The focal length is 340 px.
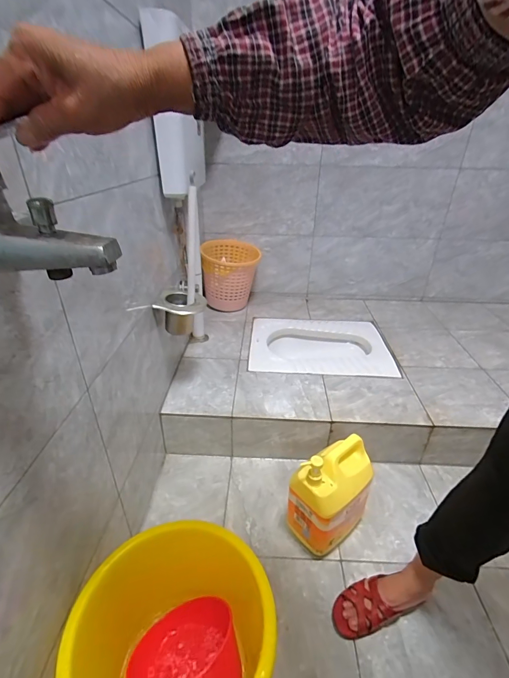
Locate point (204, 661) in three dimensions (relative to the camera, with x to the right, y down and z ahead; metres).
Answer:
(-0.095, 0.610, 0.635)

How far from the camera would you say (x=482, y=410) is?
1070 mm

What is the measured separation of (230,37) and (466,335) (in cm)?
158.7

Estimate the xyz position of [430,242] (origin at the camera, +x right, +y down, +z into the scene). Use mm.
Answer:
(868, -477, 1653)

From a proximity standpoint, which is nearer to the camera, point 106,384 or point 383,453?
point 106,384

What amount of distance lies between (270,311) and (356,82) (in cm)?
141.4

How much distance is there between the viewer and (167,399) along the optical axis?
1.09m

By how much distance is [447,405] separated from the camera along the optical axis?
3.606 ft

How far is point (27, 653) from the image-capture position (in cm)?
47.1

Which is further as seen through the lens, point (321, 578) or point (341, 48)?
point (321, 578)

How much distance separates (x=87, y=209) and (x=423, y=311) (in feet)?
5.32

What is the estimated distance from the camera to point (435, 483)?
1.03 m

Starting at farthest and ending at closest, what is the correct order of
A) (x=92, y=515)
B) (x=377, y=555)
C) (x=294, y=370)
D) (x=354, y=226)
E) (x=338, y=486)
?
(x=354, y=226) → (x=294, y=370) → (x=377, y=555) → (x=338, y=486) → (x=92, y=515)

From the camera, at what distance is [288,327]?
1.57m

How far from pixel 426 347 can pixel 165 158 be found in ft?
3.97

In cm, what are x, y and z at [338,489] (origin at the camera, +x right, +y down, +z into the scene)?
(19.3, 34.4, 76.5)

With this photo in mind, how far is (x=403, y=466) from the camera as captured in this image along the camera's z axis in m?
1.09

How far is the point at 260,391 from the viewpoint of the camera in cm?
112.7

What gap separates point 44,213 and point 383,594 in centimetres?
93.0

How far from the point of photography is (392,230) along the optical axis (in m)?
1.62

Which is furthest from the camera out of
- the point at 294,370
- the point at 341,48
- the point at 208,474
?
the point at 294,370

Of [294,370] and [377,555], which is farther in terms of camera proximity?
[294,370]

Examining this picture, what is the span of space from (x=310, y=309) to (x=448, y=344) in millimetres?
634
